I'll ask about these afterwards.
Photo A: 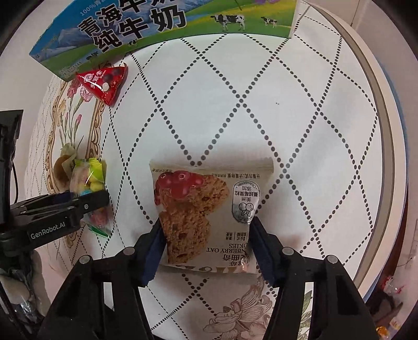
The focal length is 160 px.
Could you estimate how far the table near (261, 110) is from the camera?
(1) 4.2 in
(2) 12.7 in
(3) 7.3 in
1
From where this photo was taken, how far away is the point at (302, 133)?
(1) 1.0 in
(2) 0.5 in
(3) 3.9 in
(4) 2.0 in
3
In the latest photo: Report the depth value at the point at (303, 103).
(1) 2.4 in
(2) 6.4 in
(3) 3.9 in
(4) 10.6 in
3
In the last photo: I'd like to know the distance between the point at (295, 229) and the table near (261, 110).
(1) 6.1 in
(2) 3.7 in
2
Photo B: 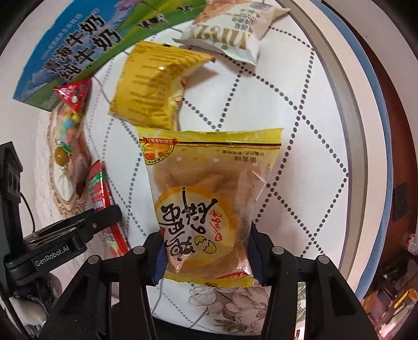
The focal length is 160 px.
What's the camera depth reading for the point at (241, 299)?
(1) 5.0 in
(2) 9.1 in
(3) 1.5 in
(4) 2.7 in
1
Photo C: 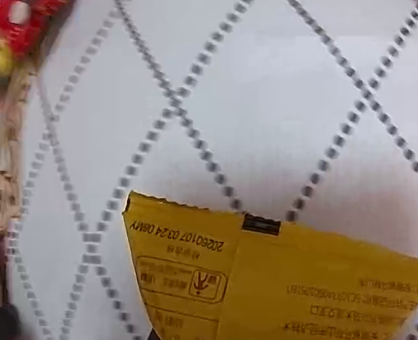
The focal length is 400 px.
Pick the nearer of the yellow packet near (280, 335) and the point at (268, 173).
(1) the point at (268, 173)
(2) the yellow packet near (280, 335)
2
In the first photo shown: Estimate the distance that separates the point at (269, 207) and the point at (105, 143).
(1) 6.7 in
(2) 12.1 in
1
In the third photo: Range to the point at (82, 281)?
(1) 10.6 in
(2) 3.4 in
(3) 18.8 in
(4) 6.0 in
4
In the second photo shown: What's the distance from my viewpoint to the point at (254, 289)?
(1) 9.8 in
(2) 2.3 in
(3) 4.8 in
3
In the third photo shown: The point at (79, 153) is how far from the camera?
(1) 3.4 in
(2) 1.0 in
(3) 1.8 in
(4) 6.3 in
4
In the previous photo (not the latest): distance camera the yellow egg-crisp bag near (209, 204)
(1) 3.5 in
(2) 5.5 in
1
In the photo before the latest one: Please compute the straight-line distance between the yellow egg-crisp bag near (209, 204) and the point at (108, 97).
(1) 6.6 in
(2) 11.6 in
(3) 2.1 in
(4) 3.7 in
1
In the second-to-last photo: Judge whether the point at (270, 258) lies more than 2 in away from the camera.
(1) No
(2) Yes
2
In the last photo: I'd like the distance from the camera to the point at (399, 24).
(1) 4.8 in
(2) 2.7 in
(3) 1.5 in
1
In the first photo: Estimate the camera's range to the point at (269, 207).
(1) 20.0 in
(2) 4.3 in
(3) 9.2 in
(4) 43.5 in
2
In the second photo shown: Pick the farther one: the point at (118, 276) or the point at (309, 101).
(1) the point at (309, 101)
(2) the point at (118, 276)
1
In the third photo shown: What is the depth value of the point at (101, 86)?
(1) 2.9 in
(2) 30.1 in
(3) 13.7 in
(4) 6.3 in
4
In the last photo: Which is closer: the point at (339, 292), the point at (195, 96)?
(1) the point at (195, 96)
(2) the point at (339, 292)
2
